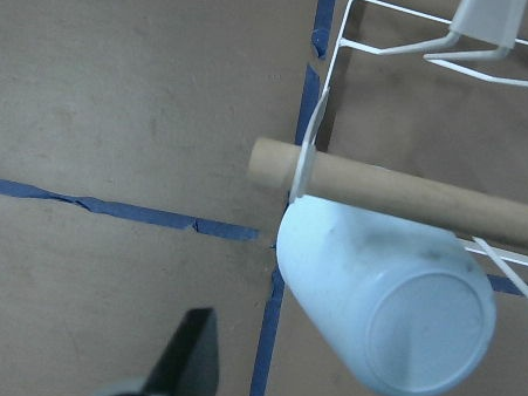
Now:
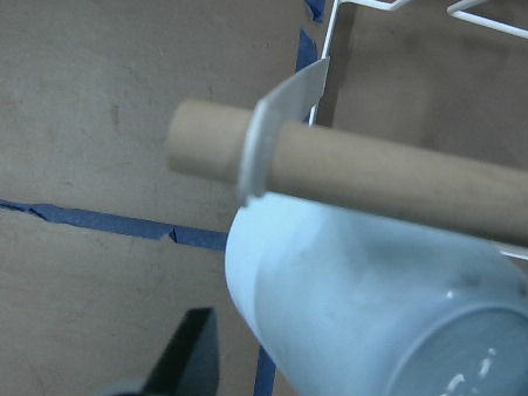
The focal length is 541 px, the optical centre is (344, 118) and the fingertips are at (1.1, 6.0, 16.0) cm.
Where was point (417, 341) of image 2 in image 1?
[393, 287]
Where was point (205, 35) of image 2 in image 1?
[230, 66]
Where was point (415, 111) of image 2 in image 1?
[396, 133]
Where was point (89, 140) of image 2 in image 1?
[130, 146]
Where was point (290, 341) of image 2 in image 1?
[316, 286]
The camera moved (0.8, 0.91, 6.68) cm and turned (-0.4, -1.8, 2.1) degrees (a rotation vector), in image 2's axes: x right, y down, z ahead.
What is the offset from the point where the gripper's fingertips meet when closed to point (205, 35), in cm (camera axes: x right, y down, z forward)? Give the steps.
In image 1: (230, 66)
Lens distortion: small
Corrected for the turn = (230, 66) rotated by (0.4, 1.8, -2.1) degrees = (246, 66)
Parallax in x = 246 − 205 = 41 px
Pixels from centre = 246 − 344 = -98 px
Depth = (focal length × move right − pixels from centre × move ahead) ÷ parallax = (541 × 0.8 − (-98) × 6.68) ÷ 41 = (432.8 − (-654.64)) ÷ 41 = 1087.44 ÷ 41 = 26.5 cm
Right of the camera = (x − centre x) × depth ÷ focal length = (205 − 344) × 26.5 ÷ 541 = -6.8 cm
Down from the camera = (y − centre y) × depth ÷ focal length = (35 − 118) × 26.5 ÷ 541 = -4.1 cm
From the fingertips = (right, down, depth) − fingertips = (-6.8, -4.1, 26.5) − (1.1, 6.0, 16.0) = (-7.9, -10.1, 10.5) cm
Is that point where the fingertips would close? no
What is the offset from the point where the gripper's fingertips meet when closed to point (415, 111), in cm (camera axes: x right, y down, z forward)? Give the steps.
In image 1: (396, 133)
Lens distortion: small
Corrected for the turn = (396, 133) rotated by (0.4, 1.8, -2.1) degrees = (414, 127)
Parallax in y = 127 − 111 = 16 px
Pixels from centre = 127 − 118 = 9 px
Depth = (focal length × move down − pixels from centre × move ahead) ÷ parallax = (541 × 0.91 − 9 × 6.68) ÷ 16 = (492.31 − 60.12) ÷ 16 = 432.19 ÷ 16 = 27.0 cm
Right of the camera = (x − centre x) × depth ÷ focal length = (415 − 344) × 27.0 ÷ 541 = 3.5 cm
Down from the camera = (y − centre y) × depth ÷ focal length = (111 − 118) × 27.0 ÷ 541 = -0.3 cm
From the fingertips = (right, down, depth) − fingertips = (3.5, -0.3, 27.0) − (1.1, 6.0, 16.0) = (2.4, -6.3, 11.0) cm
Is that point where the fingertips would close? no
